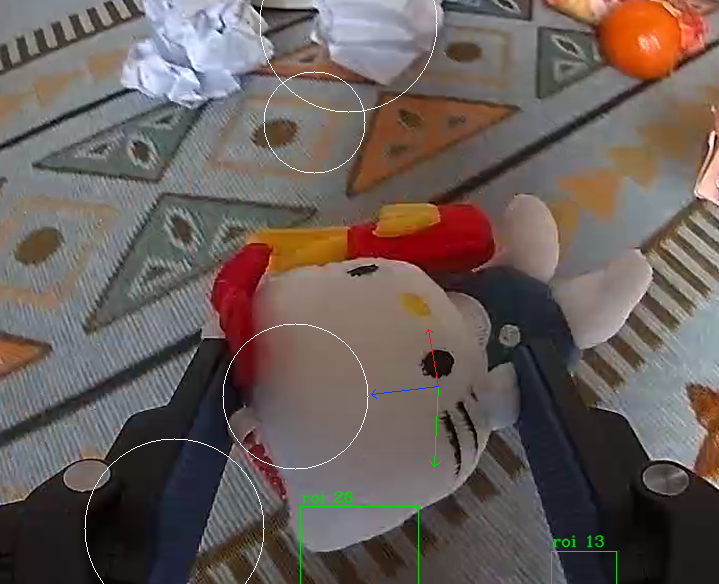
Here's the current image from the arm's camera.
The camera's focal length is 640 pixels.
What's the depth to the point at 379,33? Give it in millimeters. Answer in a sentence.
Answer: The point at 379,33 appears at a camera distance of 242 mm.
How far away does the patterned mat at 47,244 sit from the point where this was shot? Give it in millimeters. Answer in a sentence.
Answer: Relative to the camera, the patterned mat at 47,244 sits at a depth of 209 mm.
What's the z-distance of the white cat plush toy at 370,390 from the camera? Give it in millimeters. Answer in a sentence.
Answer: By my estimate, the white cat plush toy at 370,390 is 107 mm from the camera.
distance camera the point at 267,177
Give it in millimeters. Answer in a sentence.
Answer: Seen from the camera, the point at 267,177 lies at a depth of 229 mm.
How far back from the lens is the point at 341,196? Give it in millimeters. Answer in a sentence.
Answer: The point at 341,196 sits 225 mm from the camera.
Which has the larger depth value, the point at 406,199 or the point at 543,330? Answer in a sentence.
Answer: Between the point at 543,330 and the point at 406,199, the one that lies farther from the camera is the point at 406,199.
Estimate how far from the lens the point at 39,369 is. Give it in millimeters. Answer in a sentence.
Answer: The image puts the point at 39,369 at a depth of 181 mm.
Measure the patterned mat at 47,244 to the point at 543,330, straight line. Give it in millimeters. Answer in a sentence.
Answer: The actual distance between the patterned mat at 47,244 and the point at 543,330 is close to 170 mm.
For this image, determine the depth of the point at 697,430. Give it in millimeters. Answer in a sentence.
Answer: From the viewpoint of this photo, the point at 697,430 is 172 mm away.
